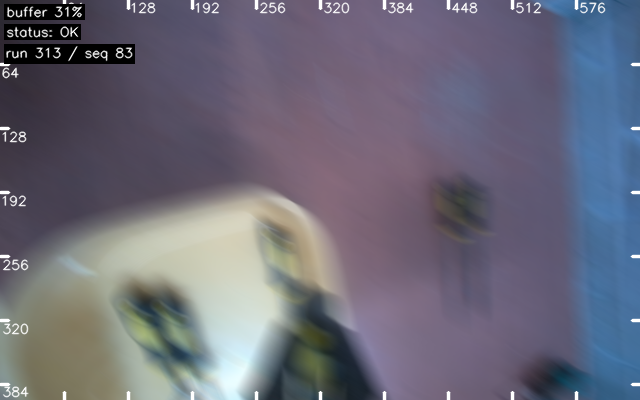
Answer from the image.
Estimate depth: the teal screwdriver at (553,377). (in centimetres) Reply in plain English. From the lens, the teal screwdriver at (553,377) is about 36.0 centimetres away.
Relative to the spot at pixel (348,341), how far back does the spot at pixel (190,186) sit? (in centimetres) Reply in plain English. Measured from the camera, the spot at pixel (190,186) sits behind the spot at pixel (348,341) by 10.8 centimetres.
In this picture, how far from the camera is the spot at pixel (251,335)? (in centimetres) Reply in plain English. From the lens, the spot at pixel (251,335) is about 19.9 centimetres away.
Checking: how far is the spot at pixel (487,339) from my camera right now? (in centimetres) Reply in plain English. In camera coordinates, the spot at pixel (487,339) has a depth of 31.7 centimetres.
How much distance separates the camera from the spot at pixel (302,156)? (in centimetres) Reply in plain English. In this image, the depth of the spot at pixel (302,156) is roughly 22.2 centimetres.
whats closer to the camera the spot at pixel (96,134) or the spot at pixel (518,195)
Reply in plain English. Of the spot at pixel (518,195) and the spot at pixel (96,134), the one nearer the lens is the spot at pixel (96,134).
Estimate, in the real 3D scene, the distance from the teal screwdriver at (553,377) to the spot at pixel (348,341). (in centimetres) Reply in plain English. The Euclidean distance from the teal screwdriver at (553,377) to the spot at pixel (348,341) measures 51.7 centimetres.
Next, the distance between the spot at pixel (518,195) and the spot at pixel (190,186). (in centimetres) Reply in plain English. The segment joining the spot at pixel (518,195) and the spot at pixel (190,186) has a length of 45.3 centimetres.
